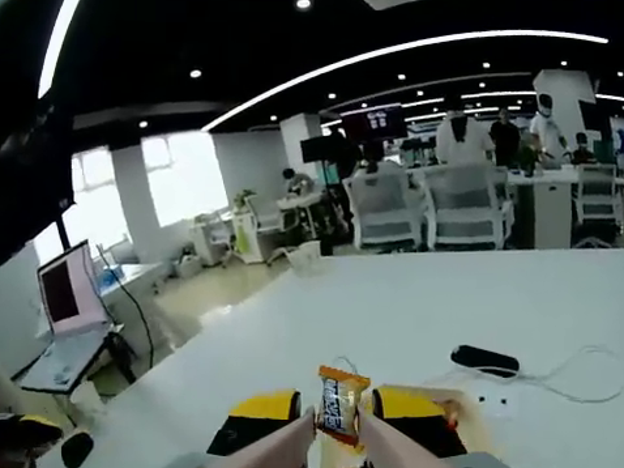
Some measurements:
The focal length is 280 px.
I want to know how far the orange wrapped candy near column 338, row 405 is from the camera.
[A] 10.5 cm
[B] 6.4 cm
A

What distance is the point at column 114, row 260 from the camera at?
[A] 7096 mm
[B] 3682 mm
B

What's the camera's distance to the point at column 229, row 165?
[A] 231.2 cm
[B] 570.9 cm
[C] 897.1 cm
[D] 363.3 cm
B

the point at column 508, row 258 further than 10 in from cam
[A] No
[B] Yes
B

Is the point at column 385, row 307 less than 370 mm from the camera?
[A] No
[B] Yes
A

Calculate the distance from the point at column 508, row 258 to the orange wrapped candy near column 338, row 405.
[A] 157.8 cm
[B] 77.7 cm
B

